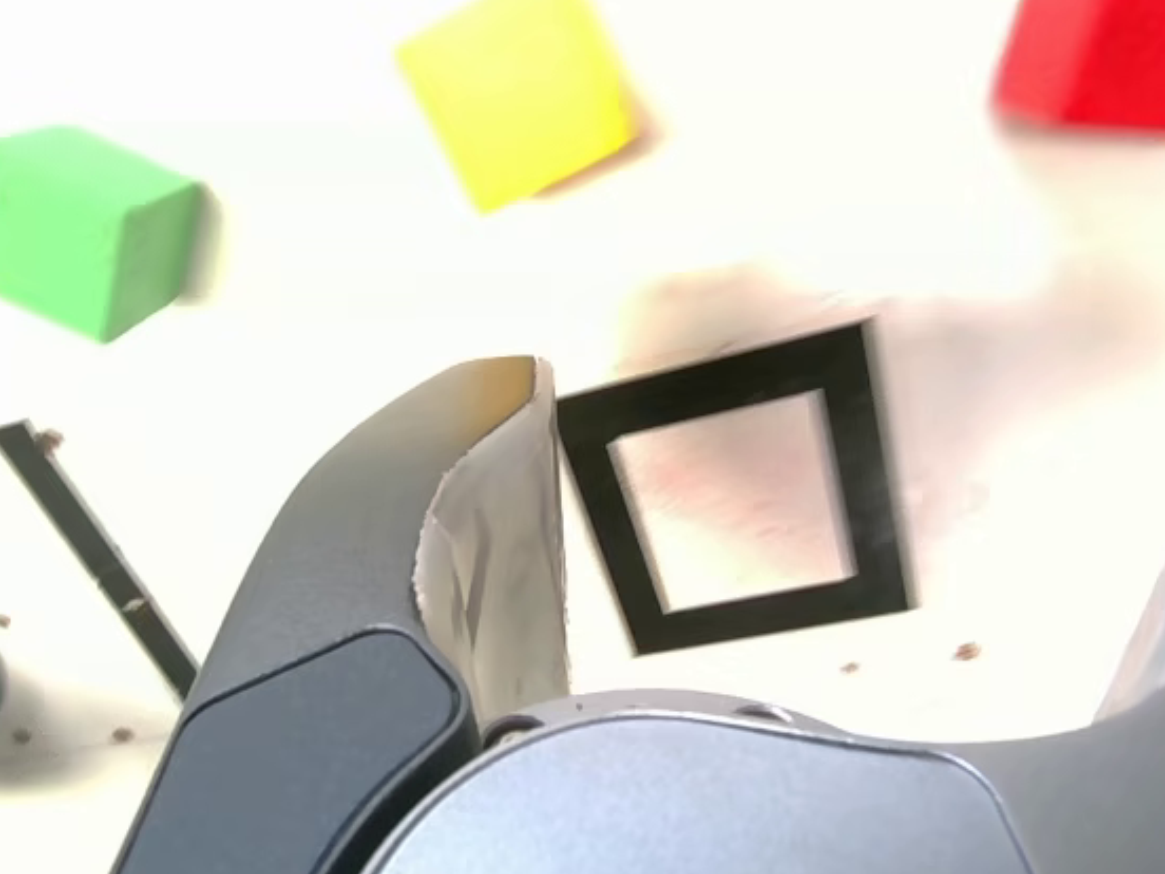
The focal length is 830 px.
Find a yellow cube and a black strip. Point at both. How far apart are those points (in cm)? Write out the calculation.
Yellow cube: pixel (520, 87), depth ≈ 17.2 cm
Black strip: pixel (830, 362), depth ≈ 23.6 cm
Gap across the image ≈ 10.1 cm
Depth gap = 23.6 - 17.2 = 6.4 cm
Total distance = √(gap across the image² + depth gap²) = √(10.1² + 6.4²) = 12.0 cm
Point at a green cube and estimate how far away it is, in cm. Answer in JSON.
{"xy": [83, 231], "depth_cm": 19.9}
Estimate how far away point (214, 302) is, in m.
0.250
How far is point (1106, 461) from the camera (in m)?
0.240
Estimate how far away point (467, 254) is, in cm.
23.3
